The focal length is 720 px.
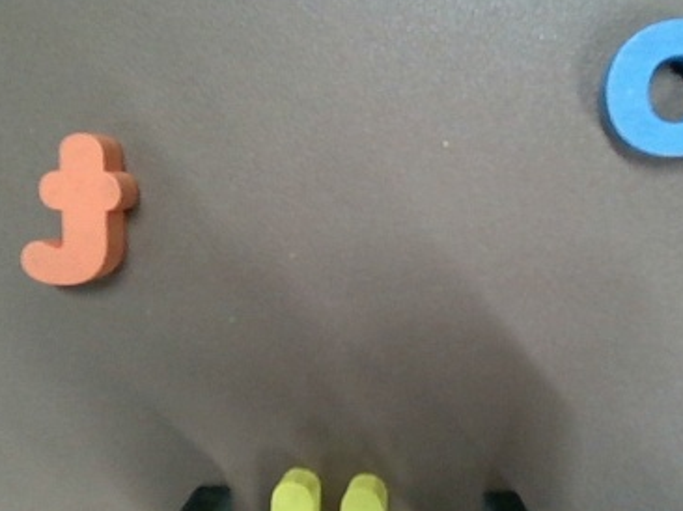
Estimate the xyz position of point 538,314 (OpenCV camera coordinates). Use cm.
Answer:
(4.0, 1.2, 14.2)

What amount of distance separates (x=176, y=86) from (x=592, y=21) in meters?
0.08

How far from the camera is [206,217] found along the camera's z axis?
151 mm

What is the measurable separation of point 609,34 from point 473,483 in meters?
0.09

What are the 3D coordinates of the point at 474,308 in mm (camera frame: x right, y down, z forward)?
(27, 11, 144)

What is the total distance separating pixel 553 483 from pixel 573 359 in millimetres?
27

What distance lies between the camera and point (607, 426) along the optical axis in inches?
5.61

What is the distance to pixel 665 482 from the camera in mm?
142

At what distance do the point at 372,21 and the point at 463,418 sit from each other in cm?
8.2

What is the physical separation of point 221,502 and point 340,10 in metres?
0.10

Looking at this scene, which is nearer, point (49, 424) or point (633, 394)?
point (633, 394)

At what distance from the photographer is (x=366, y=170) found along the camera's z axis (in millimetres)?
145

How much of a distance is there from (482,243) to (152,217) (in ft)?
0.22

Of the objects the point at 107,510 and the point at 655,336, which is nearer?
the point at 655,336

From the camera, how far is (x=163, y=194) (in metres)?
0.15

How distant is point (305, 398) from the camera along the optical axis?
15.3 centimetres

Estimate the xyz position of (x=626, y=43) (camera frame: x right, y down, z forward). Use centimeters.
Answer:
(5.1, -3.8, 12.7)

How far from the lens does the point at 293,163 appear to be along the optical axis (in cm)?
14.7

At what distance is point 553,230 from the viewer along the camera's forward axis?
0.458ft

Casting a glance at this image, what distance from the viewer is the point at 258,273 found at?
0.15 meters

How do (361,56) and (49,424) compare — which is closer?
(361,56)
